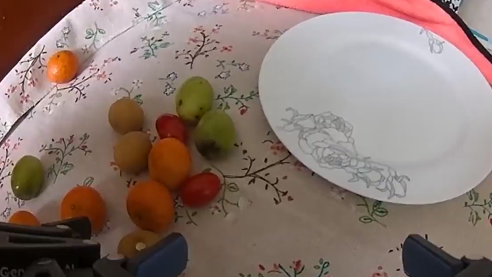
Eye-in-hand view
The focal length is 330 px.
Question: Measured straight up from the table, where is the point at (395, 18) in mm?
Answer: Its height is 16mm.

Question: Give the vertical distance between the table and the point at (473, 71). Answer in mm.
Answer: Its height is 16mm.

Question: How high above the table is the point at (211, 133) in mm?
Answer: Its height is 22mm.

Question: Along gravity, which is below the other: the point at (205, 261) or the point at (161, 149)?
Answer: The point at (205, 261) is lower.

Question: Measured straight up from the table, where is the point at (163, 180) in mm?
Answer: Its height is 18mm.

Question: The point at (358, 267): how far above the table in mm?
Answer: It's 0mm up.

